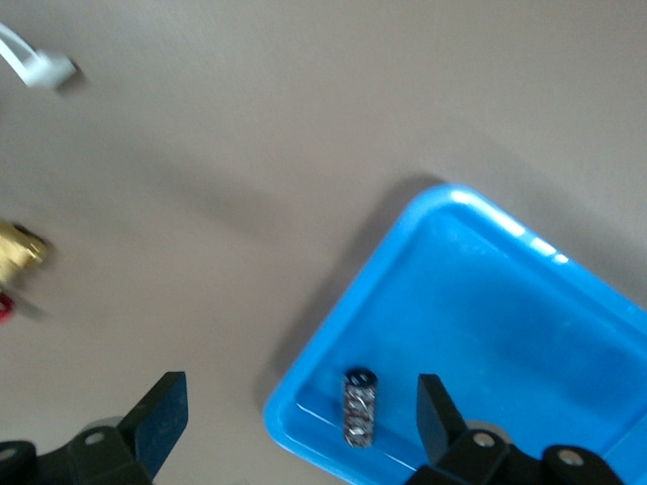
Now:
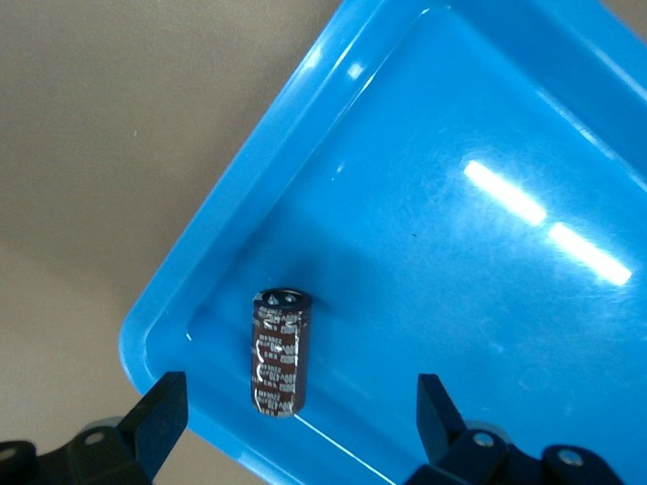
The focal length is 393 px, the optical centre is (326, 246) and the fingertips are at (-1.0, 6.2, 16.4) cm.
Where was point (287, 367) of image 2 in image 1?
[366, 417]
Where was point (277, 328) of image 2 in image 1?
[359, 396]
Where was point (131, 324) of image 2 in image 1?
[271, 405]
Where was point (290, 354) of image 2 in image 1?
[367, 410]
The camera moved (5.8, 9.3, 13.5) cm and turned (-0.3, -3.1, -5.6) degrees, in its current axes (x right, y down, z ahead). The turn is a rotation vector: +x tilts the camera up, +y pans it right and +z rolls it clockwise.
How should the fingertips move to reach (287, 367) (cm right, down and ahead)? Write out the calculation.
In image 1: (366, 417)
Lens distortion: small
Without the rotation = (366, 417) rotated by (0.3, 3.1, 5.6) degrees = (371, 420)
Parallax in x = 371 - 287 = 84 px
Pixels from centre = 371 - 326 = 45 px
Depth = (focal length * move right - pixels from centre * move ahead) / parallax = (393 * 5.8 - 45 * 13.5) / 84 = (2279.4 - 607.5) / 84 = 1671.9 / 84 = 19.9 cm
Right of the camera = (x - centre x) * depth / focal length = (287 - 326) * 19.9 / 393 = -2.0 cm
Down from the camera = (y - centre y) * depth / focal length = (367 - 246) * 19.9 / 393 = 6.1 cm
Offset = (right, down, depth) - fingertips = (-2.0, 6.1, 19.9) - (-1.0, 6.2, 16.4) = (-1.0, -0.1, 3.5) cm
Is that point where the fingertips would close? no
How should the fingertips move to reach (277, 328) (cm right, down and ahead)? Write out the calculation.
In image 1: (359, 396)
Lens distortion: small
Without the rotation = (359, 396) rotated by (0.3, 3.1, 5.6) degrees = (366, 398)
Parallax in x = 366 - 277 = 89 px
Pixels from centre = 366 - 326 = 40 px
Depth = (focal length * move right - pixels from centre * move ahead) / parallax = (393 * 5.8 - 40 * 13.5) / 89 = (2279.4 - 540) / 89 = 1739.4 / 89 = 19.5 cm
Right of the camera = (x - centre x) * depth / focal length = (277 - 326) * 19.5 / 393 = -2.4 cm
Down from the camera = (y - centre y) * depth / focal length = (328 - 246) * 19.5 / 393 = 4.1 cm
Offset = (right, down, depth) - fingertips = (-2.4, 4.1, 19.5) - (-1.0, 6.2, 16.4) = (-1.4, -2.1, 3.1) cm
Is that point where the fingertips would close? no
